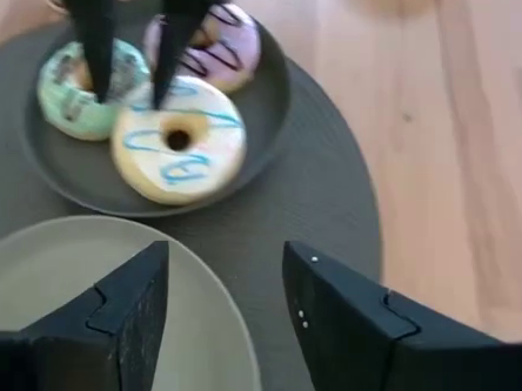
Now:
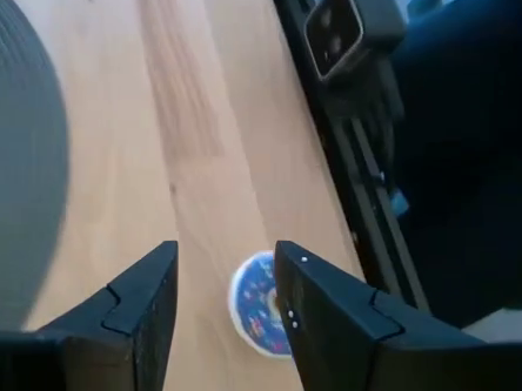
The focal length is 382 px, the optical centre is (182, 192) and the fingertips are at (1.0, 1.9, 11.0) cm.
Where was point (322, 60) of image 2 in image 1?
out of view
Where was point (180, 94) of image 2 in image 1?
[497, 235]
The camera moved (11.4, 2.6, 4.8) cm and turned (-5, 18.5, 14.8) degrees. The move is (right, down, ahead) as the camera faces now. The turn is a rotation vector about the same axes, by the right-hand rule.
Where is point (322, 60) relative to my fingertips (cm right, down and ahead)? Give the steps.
In image 1: out of view, so can't triangulate
Depth ≈ 23.2 cm
Right of the camera = (x - centre x) · depth / focal length = (322 - 182) · 23.2 / 382 = 8.5 cm
Down from the camera = (y - centre y) · depth / focal length = (60 - 192) · 23.2 / 382 = -8.0 cm
From the fingertips = (right, down, depth) - fingertips = (8.5, -8.0, 23.2) - (1.0, 1.9, 11.0) = (7.5, -9.9, 12.2) cm
Between the fingers? no
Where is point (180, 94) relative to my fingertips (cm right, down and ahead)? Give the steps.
In image 1: (497, 235)
Lens distortion: small
Without the rotation = (497, 235) rotated by (5, -18.5, -14.8) degrees = (327, 144)
Shift in x = 327 - 180 = 147 px
Pixels from centre = 327 - 182 = 145 px
Depth = (focal length · move right - pixels from centre · move ahead) / shift = (382 · 11.4 - 145 · 4.8) / 147 = (4354.8 - 696) / 147 = 3658.8 / 147 = 24.9 cm
Right of the camera = (x - centre x) · depth / focal length = (180 - 182) · 24.9 / 382 = -0.1 cm
Down from the camera = (y - centre y) · depth / focal length = (94 - 192) · 24.9 / 382 = -6.4 cm
From the fingertips = (right, down, depth) - fingertips = (-0.1, -6.4, 24.9) - (1.0, 1.9, 11.0) = (-1.1, -8.3, 13.9) cm
Between the fingers? no
